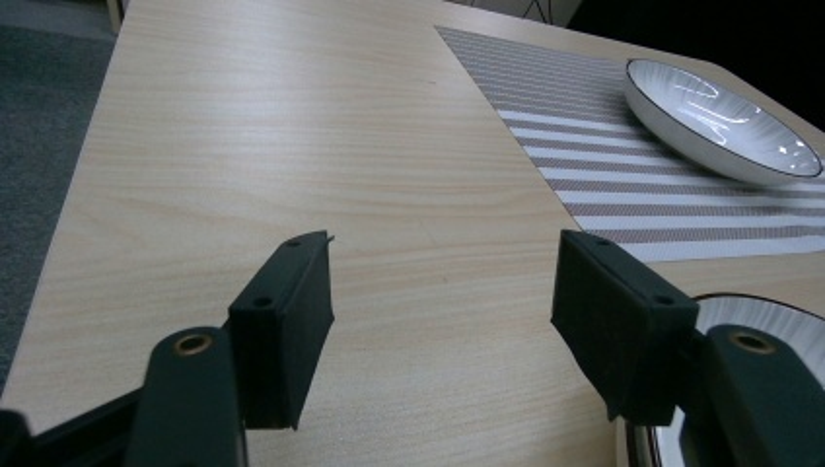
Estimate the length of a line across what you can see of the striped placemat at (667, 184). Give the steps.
Physical span ~ 28.1 cm
Edge pixels: (467, 71), (788, 252)
Span in the image = sqrt((788 - 467)**2 + (252 - 71)**2) = 369 px
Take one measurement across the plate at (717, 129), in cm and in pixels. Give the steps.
Physical span ~ 17.0 cm
Edge pixels: (624, 81), (814, 176)
Span in the image = sqrt((814 - 624)**2 + (176 - 81)**2) = 212 px
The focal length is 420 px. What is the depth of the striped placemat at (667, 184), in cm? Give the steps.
Distance from the camera = focal length * physical span / span in the image = 420 * 28.1 / 369 = 32.0 cm
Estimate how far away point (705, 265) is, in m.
0.263
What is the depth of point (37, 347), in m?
0.124
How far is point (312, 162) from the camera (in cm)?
21.9
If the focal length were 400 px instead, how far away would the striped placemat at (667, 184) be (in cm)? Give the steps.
Distance from the camera = focal length * physical span / span in the image = 400 * 28.1 / 369 = 30.5 cm
